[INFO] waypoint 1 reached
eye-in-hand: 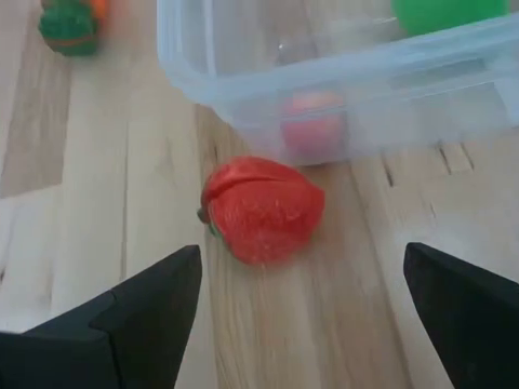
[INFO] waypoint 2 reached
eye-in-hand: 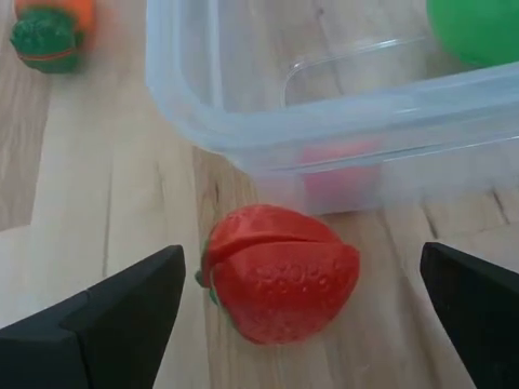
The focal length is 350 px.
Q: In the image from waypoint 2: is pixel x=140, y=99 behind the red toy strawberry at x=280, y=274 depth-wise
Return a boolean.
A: True
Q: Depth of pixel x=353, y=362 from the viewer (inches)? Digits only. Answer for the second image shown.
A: 4.8
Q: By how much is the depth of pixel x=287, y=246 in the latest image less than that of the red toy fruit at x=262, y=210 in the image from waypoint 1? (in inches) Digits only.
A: 1.2
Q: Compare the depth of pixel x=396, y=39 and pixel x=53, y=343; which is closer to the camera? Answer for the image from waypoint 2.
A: pixel x=53, y=343
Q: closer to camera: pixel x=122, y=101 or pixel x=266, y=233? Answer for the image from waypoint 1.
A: pixel x=266, y=233
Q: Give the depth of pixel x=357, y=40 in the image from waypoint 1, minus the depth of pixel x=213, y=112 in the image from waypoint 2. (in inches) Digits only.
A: 5.1
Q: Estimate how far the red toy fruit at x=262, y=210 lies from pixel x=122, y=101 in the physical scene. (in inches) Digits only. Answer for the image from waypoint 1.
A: 5.7
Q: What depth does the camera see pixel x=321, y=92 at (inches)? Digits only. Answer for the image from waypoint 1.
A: 4.1
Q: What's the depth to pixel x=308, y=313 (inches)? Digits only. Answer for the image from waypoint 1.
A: 6.0
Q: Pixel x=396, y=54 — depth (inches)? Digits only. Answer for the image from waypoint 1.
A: 3.6
